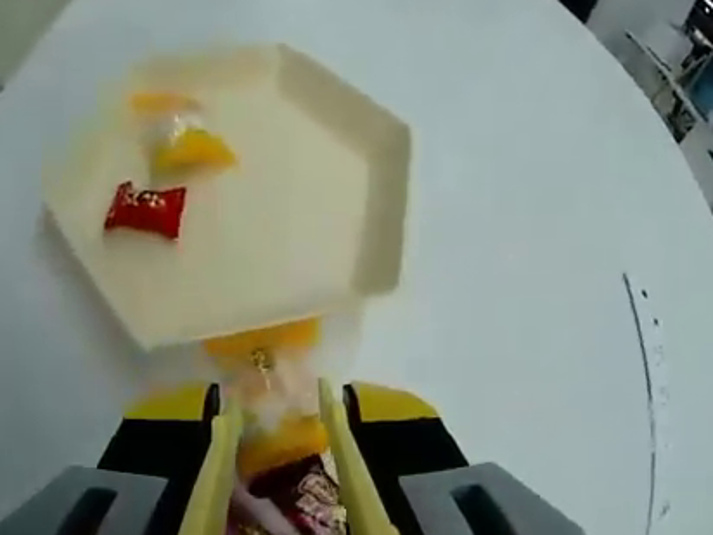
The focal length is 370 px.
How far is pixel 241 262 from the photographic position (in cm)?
18.1

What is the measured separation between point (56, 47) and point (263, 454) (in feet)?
1.264

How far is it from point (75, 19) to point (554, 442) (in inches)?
22.54

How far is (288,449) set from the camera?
0.140m

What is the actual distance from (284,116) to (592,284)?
283 mm

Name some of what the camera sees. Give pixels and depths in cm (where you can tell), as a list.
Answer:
- yellow-wrapped candy (277, 444): 14.0 cm
- red-wrapped candy (144, 206): 16.2 cm
- long white strip (646, 374)
- cream hexagonal tray (360, 149): 23.5 cm

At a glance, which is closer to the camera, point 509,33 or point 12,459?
point 12,459

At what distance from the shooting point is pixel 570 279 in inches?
10.20

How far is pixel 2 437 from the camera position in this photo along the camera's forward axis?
4.09 inches

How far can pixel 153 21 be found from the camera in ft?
0.845

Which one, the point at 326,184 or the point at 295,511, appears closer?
the point at 295,511

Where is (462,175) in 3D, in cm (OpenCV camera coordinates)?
(8.4, -6.7, 26.7)

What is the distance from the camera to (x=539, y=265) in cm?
25.3

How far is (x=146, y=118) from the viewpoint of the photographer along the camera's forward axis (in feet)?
0.603

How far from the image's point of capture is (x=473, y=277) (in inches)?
9.03

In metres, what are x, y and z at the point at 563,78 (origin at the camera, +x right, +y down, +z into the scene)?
(0.340, -0.272, 0.450)

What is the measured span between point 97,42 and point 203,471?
1.193 ft

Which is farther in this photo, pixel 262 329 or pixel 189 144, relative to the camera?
pixel 189 144
